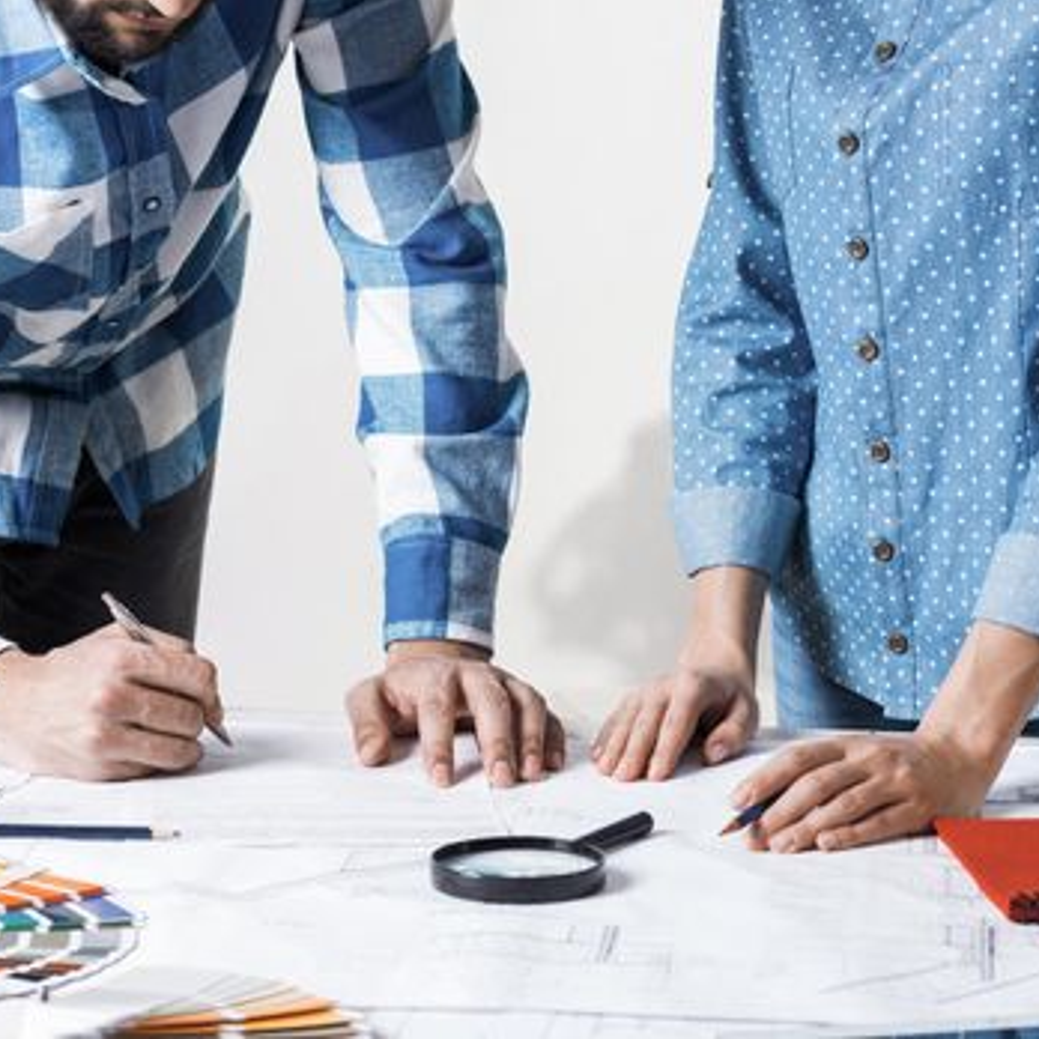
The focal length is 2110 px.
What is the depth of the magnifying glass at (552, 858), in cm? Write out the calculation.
Opposite edges: (429, 867), (653, 831)
Actual span ~ 12.9 cm
Apparent span = sqrt((653 - 429)**2 + (867 - 831)**2) = 227 px
Distance from the camera = focal length * actual span / apparent span = 2110 * 12.9 / 227 = 119.9 cm
